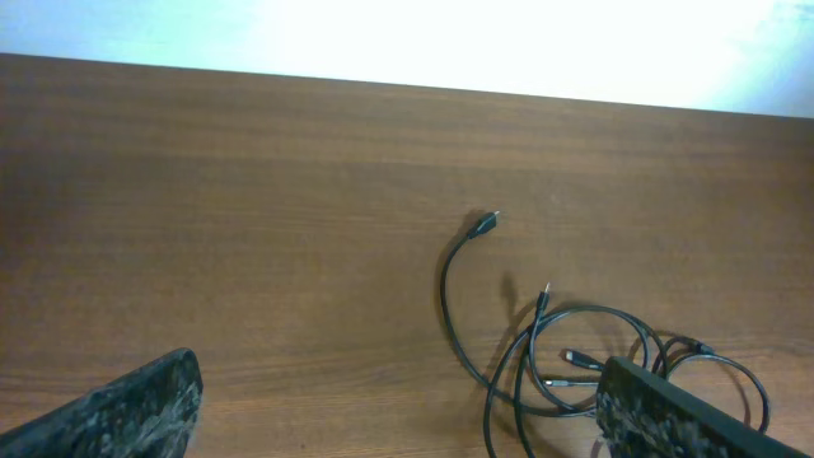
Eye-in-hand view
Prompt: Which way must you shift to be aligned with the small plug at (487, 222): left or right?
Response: Right for the small plug at (487, 222).

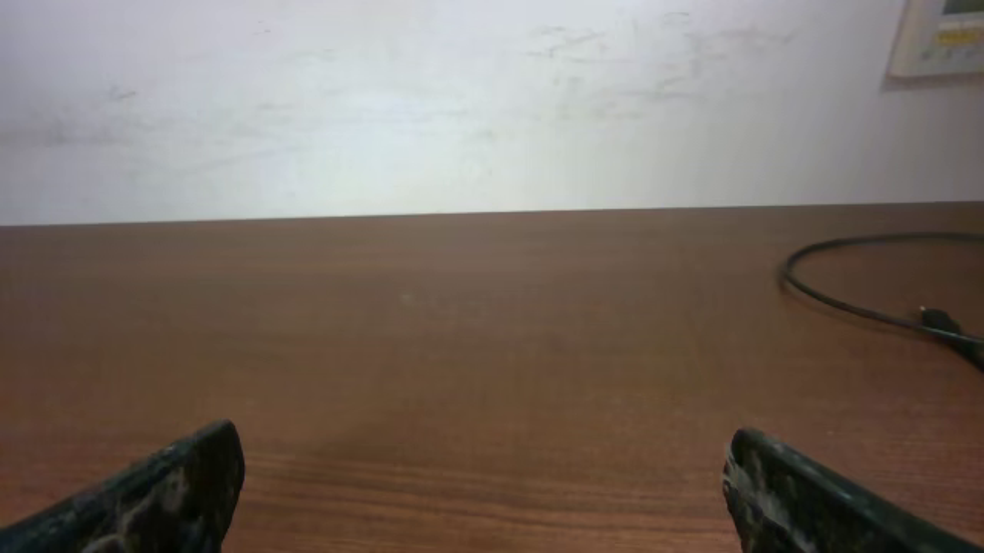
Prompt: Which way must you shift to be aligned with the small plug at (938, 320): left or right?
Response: Right for the small plug at (938, 320).

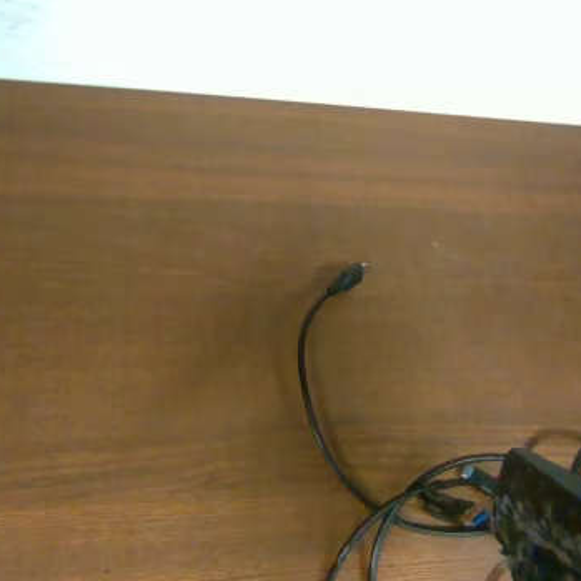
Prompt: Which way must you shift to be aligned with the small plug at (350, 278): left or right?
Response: Right for the small plug at (350, 278).

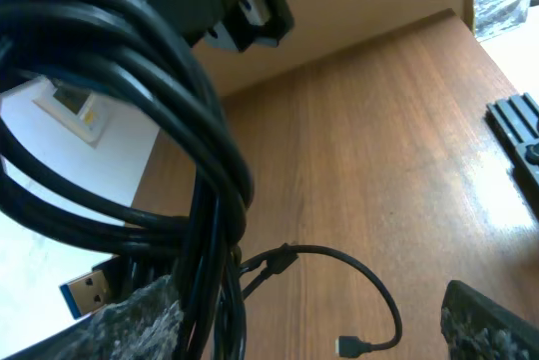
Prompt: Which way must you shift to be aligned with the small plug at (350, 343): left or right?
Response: Right for the small plug at (350, 343).

